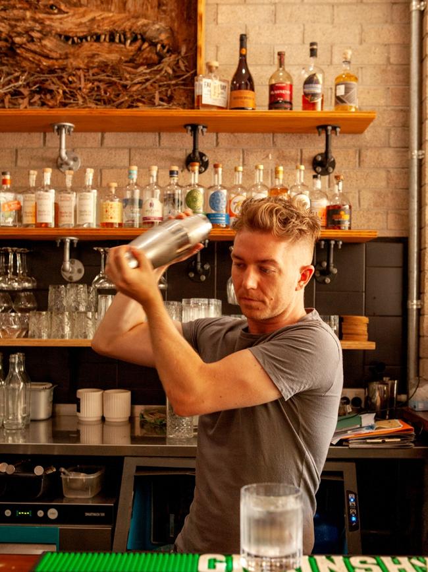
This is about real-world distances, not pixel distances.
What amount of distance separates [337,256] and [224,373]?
197 cm

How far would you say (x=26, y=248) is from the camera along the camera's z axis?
3.14 meters

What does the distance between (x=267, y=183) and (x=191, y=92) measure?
541 mm

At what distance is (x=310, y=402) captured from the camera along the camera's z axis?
1398 mm

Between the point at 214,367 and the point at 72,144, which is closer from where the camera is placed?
the point at 214,367

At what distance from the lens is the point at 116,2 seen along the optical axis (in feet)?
10.3

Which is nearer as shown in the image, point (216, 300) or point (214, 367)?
point (214, 367)

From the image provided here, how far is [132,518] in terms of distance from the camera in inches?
93.2

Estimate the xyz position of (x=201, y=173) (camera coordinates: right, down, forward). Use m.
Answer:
(-0.06, -0.53, 3.17)

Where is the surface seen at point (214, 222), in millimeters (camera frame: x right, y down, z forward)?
(1, -269, 2854)

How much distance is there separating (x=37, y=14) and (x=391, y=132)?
1742 mm

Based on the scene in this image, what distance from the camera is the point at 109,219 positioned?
2.87 m

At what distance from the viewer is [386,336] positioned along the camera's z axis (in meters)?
3.11

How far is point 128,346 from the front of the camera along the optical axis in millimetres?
1581

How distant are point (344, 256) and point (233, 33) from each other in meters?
1.18

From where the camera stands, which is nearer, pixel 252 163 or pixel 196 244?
pixel 196 244

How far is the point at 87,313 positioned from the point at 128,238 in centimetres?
37

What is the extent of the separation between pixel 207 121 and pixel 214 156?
0.82ft

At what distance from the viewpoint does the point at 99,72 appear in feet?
10.2

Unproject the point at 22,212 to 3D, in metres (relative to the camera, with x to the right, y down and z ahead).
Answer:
(-0.84, -0.32, 2.96)

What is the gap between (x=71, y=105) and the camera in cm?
309
